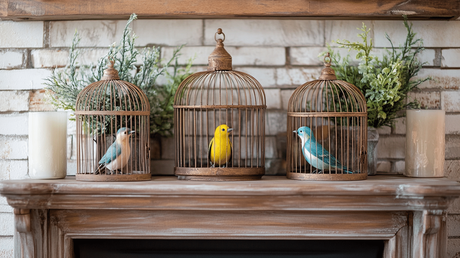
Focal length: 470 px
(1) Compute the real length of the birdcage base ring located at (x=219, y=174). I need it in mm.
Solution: 224 millimeters or so.
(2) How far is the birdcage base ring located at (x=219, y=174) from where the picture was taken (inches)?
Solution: 45.9 inches or so.
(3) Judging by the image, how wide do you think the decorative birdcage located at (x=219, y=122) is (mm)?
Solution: Close to 237 millimeters.
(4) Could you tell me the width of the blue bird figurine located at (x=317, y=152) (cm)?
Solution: About 5.2 centimeters, judging by the image.
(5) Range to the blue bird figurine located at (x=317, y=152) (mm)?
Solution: About 1186 millimeters from the camera.
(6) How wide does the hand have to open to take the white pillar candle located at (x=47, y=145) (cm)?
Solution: It's about 9.8 centimeters across.
